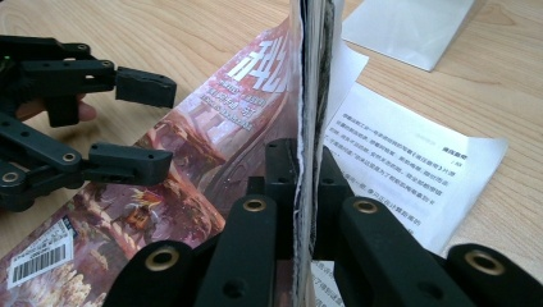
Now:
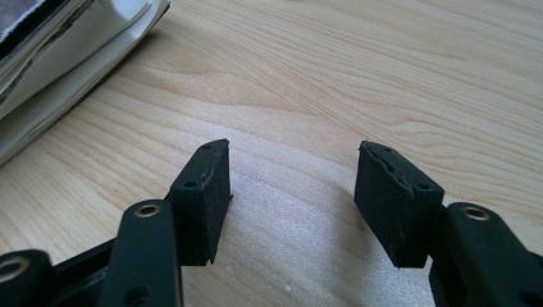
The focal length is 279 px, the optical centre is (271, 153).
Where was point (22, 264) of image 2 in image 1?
on the gripper
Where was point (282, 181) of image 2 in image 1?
out of view
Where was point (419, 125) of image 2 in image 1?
out of view
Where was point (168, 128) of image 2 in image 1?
hidden
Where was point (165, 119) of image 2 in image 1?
hidden
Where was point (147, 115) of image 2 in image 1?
hidden
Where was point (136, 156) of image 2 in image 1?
hidden
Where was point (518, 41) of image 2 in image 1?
out of view
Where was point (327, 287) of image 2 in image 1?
out of view
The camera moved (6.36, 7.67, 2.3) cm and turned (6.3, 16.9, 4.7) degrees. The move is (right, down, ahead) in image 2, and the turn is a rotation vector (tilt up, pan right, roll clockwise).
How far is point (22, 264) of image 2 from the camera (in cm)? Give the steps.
Match in image 1: it moves with the camera, so can't triangulate
Depth by eye ≈ 5.0 cm
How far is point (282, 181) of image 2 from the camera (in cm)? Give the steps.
Match in image 1: out of view, so can't triangulate
Depth by eye ≈ 11.3 cm
